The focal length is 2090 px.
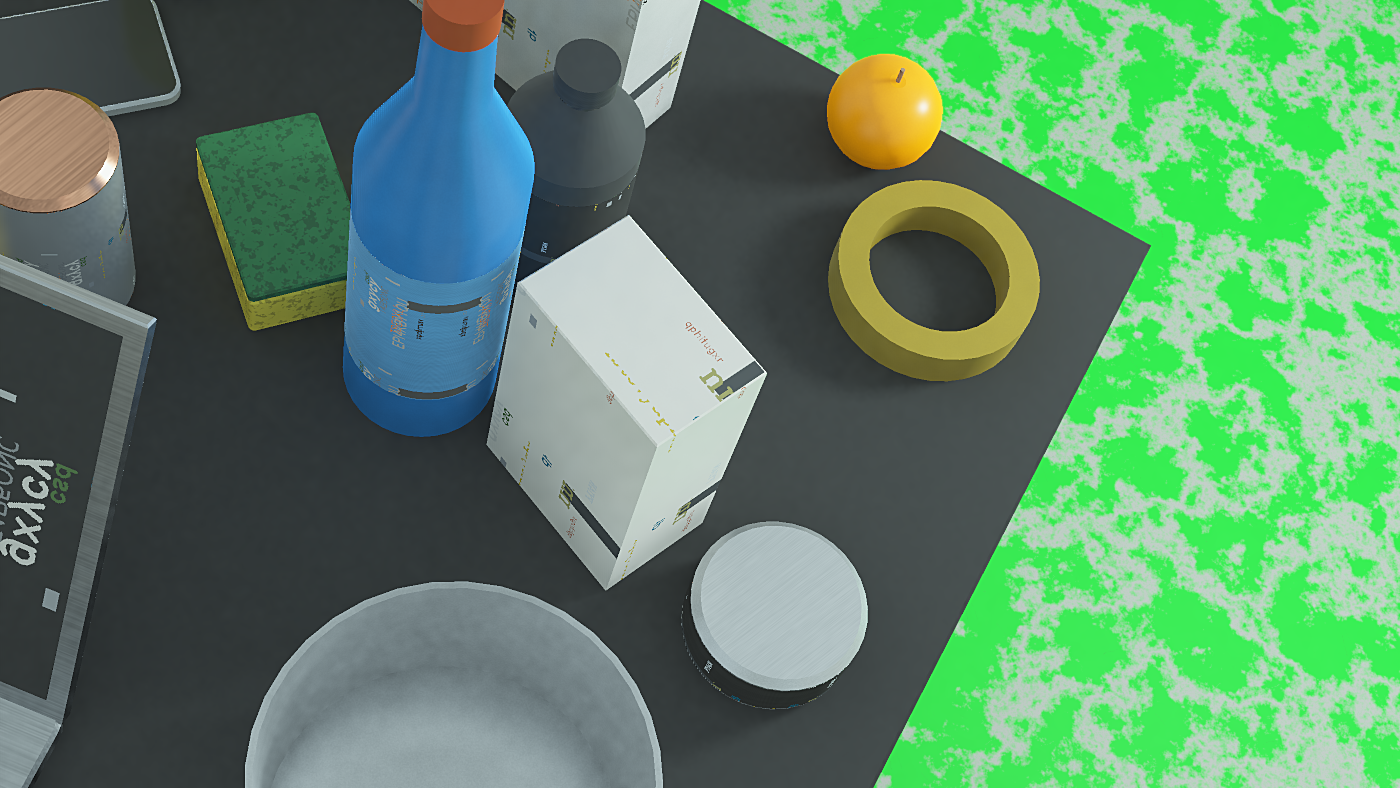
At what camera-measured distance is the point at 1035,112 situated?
2.01 meters

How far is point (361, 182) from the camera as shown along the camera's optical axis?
86.3 centimetres

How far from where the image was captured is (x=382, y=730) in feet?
3.11

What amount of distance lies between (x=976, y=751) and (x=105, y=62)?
0.94 m

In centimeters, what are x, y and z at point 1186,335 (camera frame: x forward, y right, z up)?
(192.3, 44.8, 5.4)

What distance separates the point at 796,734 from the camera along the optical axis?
0.99 meters

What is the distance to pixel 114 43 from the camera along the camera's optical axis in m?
1.09

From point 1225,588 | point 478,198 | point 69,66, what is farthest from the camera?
point 1225,588

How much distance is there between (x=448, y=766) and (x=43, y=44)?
1.431 feet

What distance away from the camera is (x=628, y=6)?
39.41 inches

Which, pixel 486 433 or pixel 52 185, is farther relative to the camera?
pixel 486 433

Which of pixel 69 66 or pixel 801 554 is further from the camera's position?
pixel 69 66

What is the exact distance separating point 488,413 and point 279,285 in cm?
11.9

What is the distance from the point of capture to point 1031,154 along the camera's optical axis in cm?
198.8

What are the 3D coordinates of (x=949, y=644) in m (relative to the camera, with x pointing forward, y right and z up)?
(1.739, 0.208, -0.209)

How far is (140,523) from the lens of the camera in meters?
0.98
